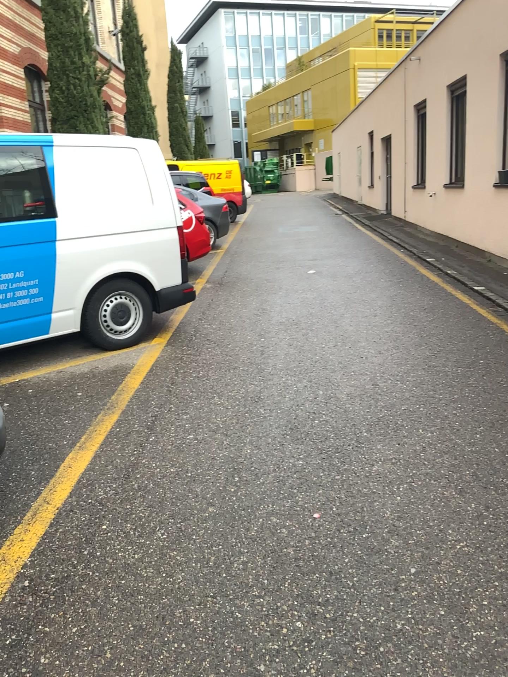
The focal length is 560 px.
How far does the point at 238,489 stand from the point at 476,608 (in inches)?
47.5

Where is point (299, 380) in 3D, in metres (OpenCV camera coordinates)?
(0.34, 0.32, 4.24)

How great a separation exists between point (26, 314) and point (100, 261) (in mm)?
793

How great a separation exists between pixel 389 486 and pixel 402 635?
93 centimetres

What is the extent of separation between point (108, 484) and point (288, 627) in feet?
4.27

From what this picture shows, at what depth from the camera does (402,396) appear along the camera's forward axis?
3.88 meters

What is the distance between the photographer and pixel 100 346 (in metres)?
4.98

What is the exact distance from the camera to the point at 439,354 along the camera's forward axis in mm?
4716

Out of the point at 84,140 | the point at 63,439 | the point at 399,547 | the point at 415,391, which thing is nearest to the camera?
the point at 399,547

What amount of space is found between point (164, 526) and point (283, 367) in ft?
7.16

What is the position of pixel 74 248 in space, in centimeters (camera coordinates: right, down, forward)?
(-150, -75, 470)

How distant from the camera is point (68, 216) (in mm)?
4656

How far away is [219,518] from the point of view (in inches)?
102

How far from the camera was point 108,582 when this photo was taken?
7.24 feet

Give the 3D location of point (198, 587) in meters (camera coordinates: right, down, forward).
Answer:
(-0.21, 0.95, 2.16)

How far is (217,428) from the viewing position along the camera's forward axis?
3515 mm

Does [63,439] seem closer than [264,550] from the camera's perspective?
No

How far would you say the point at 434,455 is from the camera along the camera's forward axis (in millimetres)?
3078

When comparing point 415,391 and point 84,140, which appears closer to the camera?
point 415,391

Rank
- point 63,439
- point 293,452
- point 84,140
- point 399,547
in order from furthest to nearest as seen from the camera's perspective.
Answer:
point 84,140, point 63,439, point 293,452, point 399,547

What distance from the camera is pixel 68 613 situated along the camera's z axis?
2.06 metres

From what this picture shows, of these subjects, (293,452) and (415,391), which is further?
(415,391)

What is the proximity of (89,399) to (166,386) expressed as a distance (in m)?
0.56
